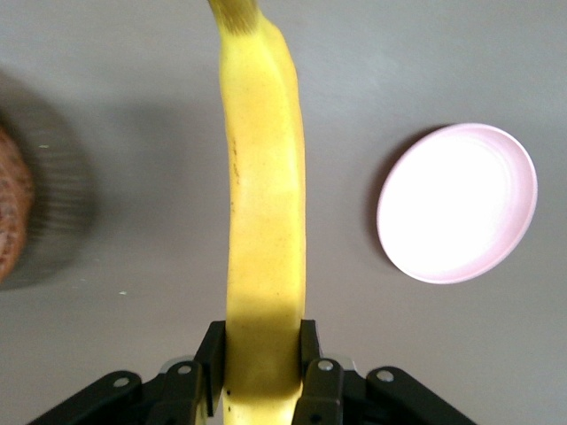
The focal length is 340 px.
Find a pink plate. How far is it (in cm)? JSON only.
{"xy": [459, 194], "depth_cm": 41.2}
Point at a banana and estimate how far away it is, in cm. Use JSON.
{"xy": [259, 77], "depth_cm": 12.1}
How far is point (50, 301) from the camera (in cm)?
40.5
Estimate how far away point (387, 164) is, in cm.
39.8
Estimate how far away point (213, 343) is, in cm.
13.7
